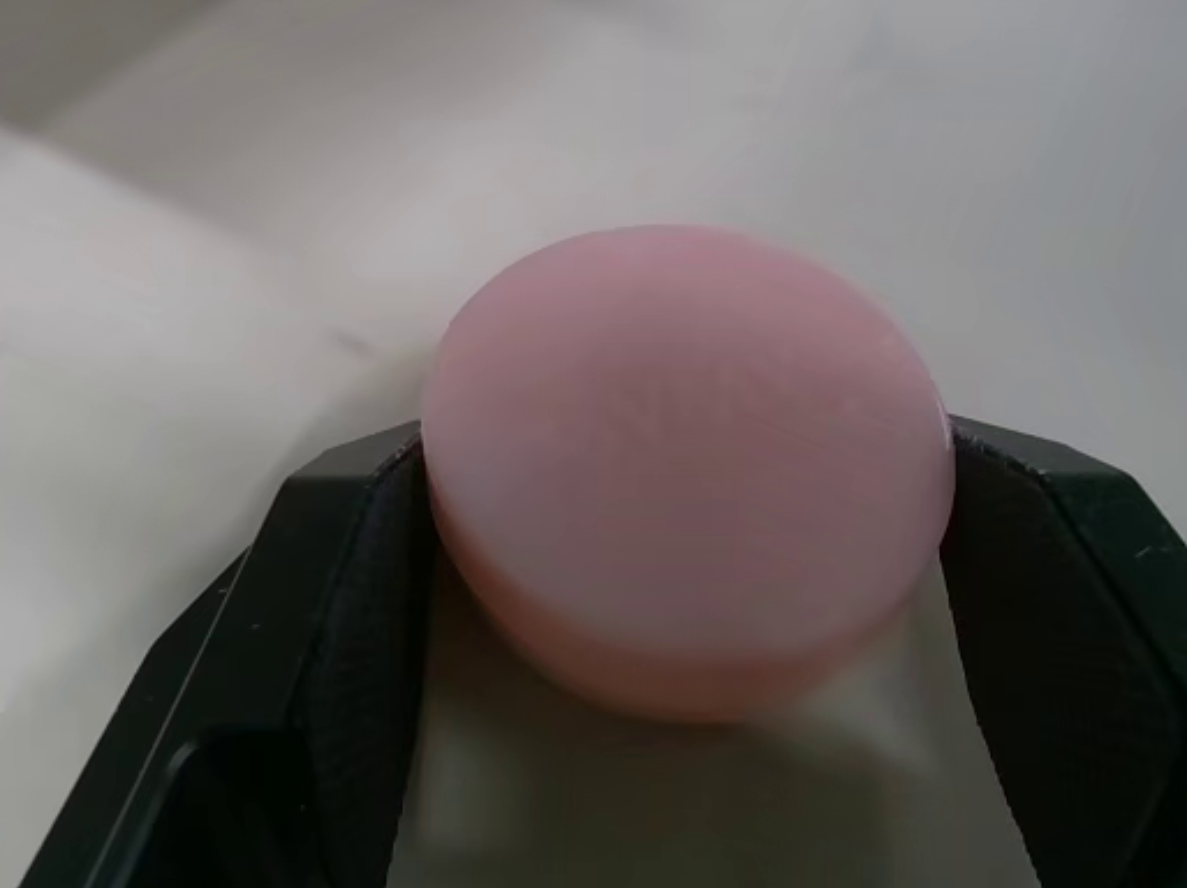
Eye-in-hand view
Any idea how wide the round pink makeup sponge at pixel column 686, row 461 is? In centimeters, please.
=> 5.4 cm
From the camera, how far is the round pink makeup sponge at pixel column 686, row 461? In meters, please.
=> 0.085 m
